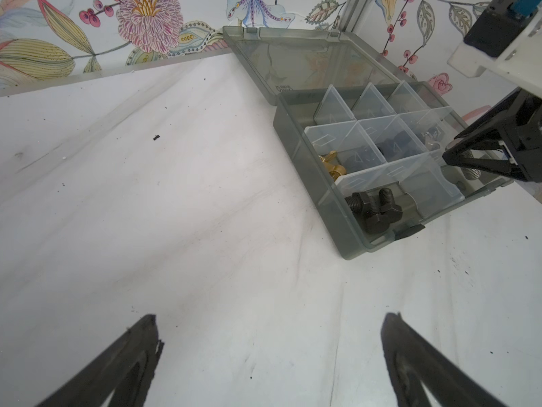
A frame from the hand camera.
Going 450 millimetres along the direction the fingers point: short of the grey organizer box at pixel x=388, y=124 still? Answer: no
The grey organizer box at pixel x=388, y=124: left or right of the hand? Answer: right
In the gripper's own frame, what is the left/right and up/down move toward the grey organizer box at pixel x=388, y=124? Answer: 155 millimetres to the right; 32 millimetres up
